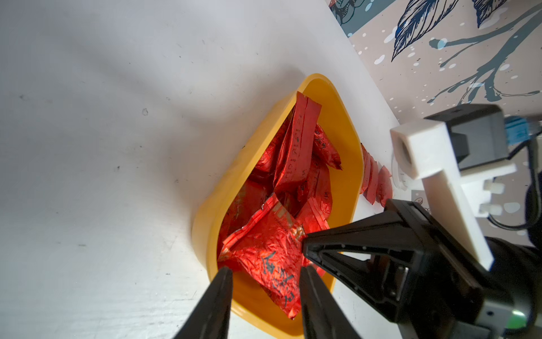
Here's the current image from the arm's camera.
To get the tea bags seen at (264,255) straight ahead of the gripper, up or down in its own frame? Move the gripper down.
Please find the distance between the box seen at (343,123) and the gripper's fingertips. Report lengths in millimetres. About 230 millimetres.
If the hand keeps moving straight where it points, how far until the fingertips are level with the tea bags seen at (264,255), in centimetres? That'd be 4 centimetres.
